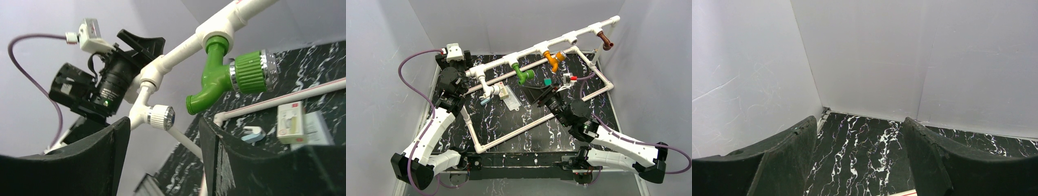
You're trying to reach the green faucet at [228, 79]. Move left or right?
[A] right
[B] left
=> [A] right
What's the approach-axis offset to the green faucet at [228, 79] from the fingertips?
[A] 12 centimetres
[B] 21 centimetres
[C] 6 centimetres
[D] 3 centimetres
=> [D] 3 centimetres
